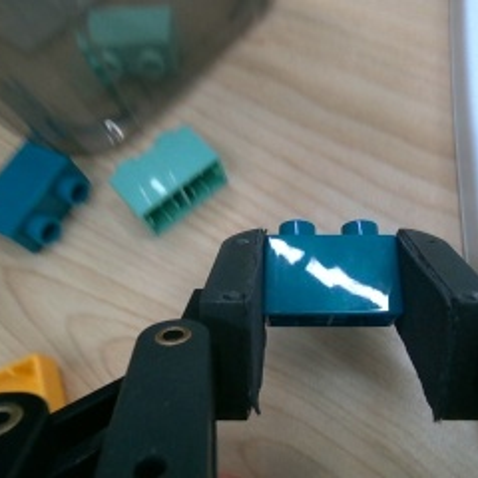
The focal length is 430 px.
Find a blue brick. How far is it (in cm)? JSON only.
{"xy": [22, 206], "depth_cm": 13.5}
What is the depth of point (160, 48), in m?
0.143
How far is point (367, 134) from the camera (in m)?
0.156
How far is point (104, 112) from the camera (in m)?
0.140
